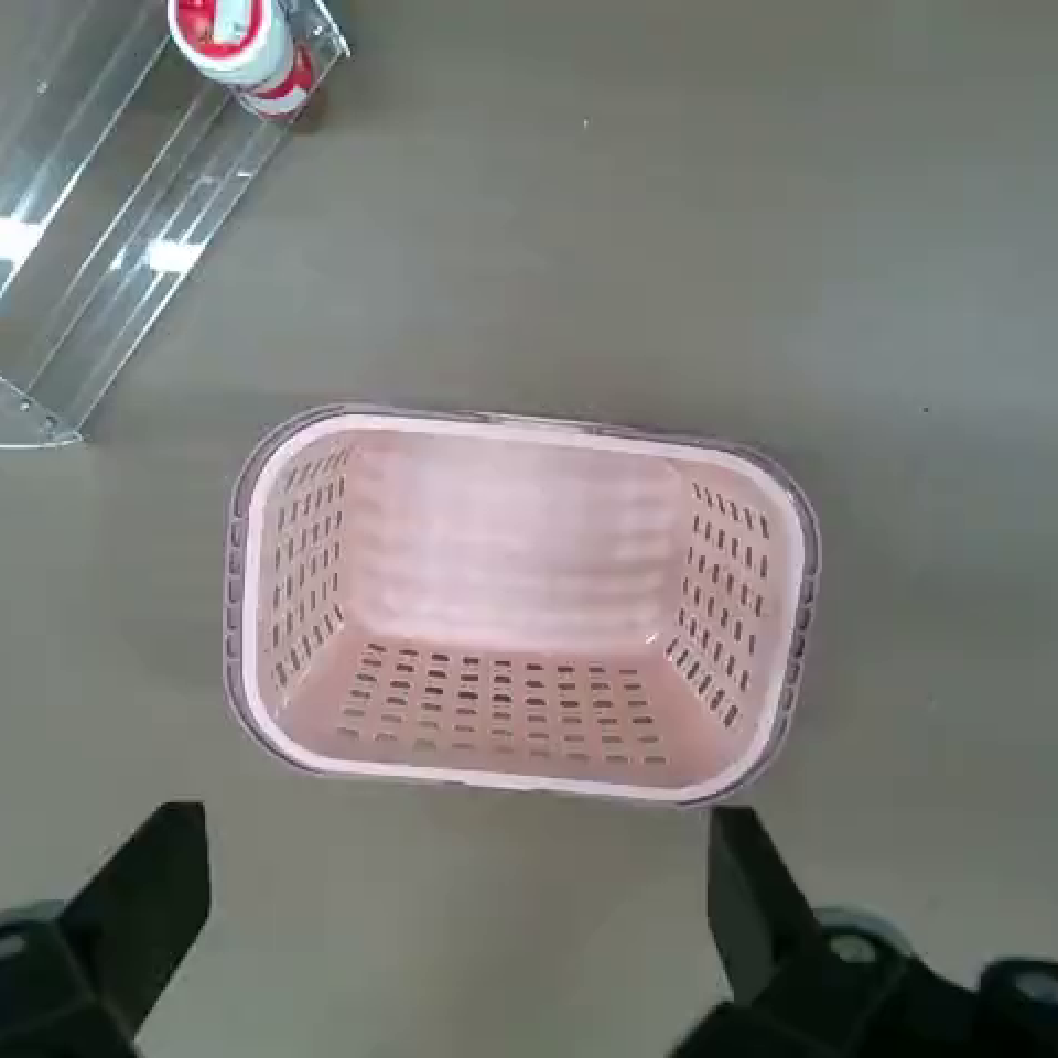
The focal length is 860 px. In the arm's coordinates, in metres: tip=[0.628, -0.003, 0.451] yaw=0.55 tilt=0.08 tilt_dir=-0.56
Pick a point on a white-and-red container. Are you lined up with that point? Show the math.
White-and-red container: pixel (236, 42)
Going straight down, the gripper lands at: (485, 488)
Gap right in the image ≈ -0.120 m
Gap up in the image ≈ 0.245 m
Image right, in the arm's axes = (cos(yaw), sin(yaw)) = (cos(0.55), sin(0.55)) = (0.853, 0.523)
Image up, in the arm's axes = (-sin(yaw), cos(yaw)) = (-0.523, 0.853)
Move = gap right * image right + gap up * image up = -0.120 * (0.853, 0.523) + 0.245 * (-0.523, 0.853) = (-0.230, 0.146) m
Target = tip + move = (0.628, -0.003) + (-0.230, 0.146) = (0.398, 0.143) m
Length of the move = sqrt((-0.230)^2 + 0.146^2) = 0.272 m
Lined up (within 0.02 m)? 0.272 >= 0.02, so no
